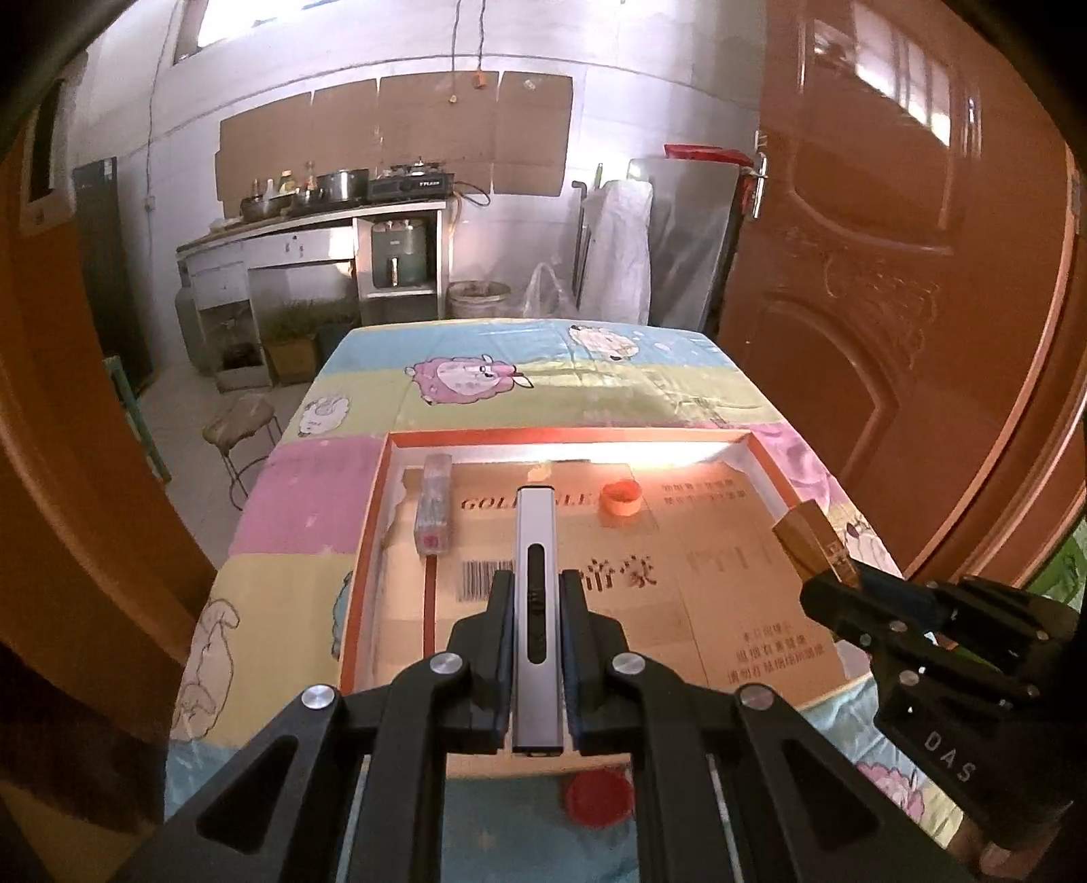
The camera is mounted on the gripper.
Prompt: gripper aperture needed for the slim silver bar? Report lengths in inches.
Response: 0.4 inches

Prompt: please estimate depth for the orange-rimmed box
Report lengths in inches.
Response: 9.7 inches

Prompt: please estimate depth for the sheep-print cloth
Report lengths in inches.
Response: 7.7 inches

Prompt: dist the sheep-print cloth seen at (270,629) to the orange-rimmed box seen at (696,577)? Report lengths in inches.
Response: 10.4 inches

